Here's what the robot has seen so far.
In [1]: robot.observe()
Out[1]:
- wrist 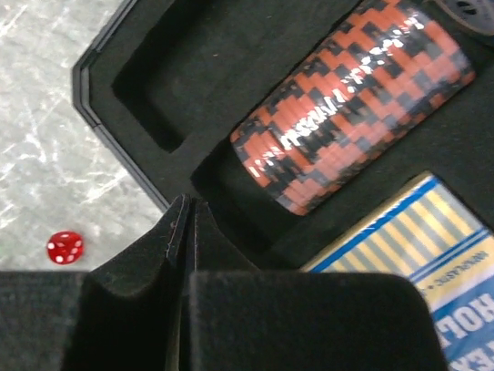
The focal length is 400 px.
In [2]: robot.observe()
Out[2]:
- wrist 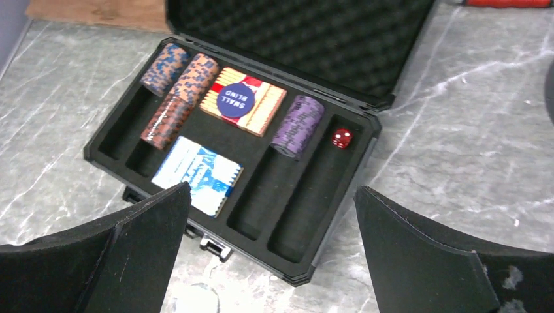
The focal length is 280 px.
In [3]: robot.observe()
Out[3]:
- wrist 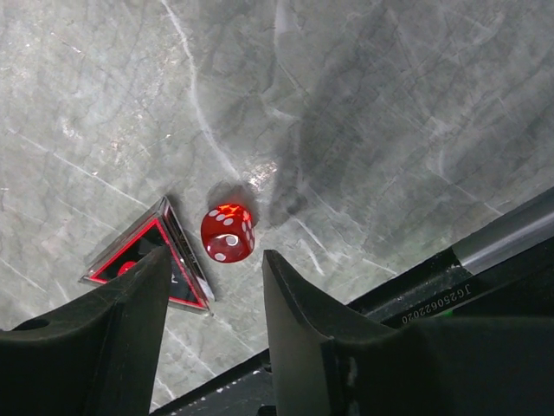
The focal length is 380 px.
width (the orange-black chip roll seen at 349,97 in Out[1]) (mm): 37
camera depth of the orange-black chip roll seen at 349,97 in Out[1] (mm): 113
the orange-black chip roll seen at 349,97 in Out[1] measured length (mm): 67
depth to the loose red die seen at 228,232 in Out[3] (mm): 143
